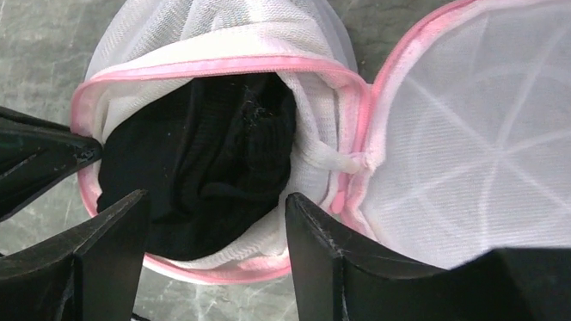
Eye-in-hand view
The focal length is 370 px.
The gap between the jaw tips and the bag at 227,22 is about 76mm.
